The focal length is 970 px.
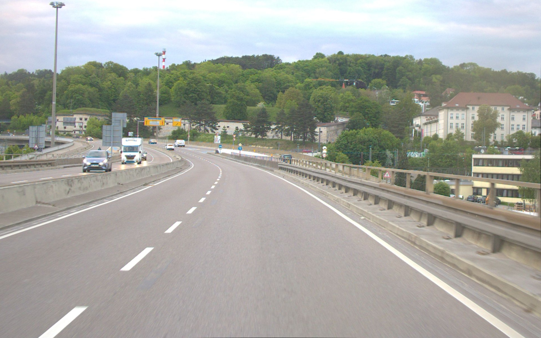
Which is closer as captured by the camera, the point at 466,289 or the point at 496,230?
the point at 466,289

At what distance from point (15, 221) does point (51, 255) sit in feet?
20.0

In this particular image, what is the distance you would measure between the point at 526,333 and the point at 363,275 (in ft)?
12.6

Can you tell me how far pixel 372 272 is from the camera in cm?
1236

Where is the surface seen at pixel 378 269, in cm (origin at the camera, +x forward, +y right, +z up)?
(1281, 146, -136)

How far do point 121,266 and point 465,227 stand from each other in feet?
18.2

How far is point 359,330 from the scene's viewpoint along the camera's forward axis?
324 inches

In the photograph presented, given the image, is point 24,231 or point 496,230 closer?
point 496,230

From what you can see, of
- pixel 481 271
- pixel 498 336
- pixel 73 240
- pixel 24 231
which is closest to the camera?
pixel 498 336

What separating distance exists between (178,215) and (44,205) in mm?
3831

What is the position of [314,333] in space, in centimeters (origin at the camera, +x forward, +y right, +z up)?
(814, 39, -141)

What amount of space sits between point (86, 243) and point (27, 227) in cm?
381

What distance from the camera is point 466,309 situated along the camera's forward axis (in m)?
9.42

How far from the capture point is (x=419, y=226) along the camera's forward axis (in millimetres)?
17683

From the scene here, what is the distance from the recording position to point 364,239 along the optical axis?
17.0 metres

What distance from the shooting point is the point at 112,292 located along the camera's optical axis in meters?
10.5

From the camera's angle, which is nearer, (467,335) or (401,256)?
(467,335)

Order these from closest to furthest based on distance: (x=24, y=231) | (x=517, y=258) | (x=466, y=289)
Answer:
(x=466, y=289), (x=517, y=258), (x=24, y=231)

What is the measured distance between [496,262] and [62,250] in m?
6.68

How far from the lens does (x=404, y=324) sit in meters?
8.63

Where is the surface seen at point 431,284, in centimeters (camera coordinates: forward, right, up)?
(1120, 189, -137)

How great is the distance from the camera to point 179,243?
636 inches

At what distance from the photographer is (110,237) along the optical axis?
57.4 ft
